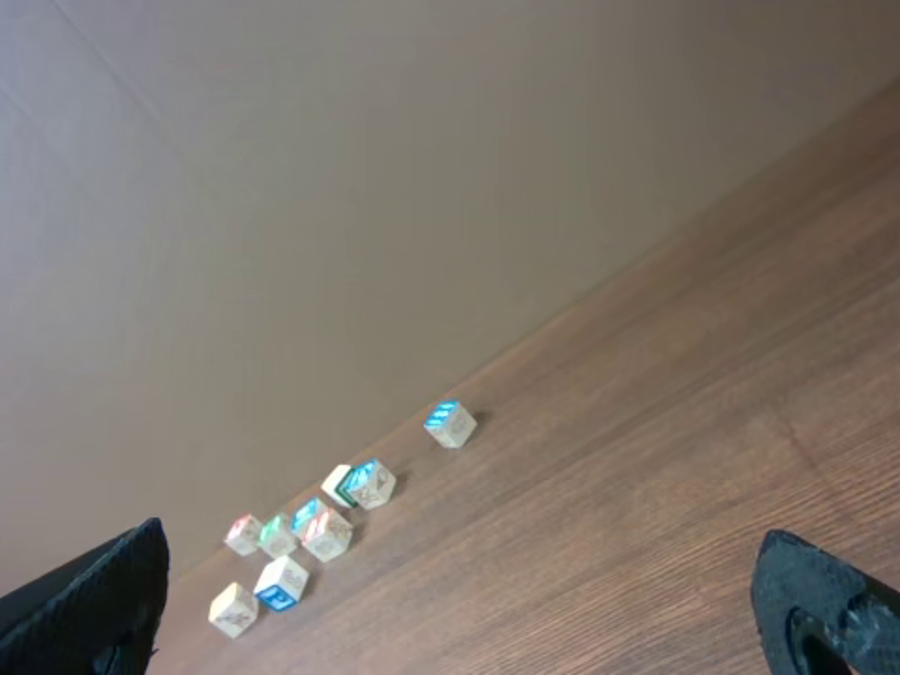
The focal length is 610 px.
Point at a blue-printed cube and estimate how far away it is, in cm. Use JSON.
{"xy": [285, 578], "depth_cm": 52.7}
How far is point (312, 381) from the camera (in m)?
0.670
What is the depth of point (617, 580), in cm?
32.0
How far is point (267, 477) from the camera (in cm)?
72.4
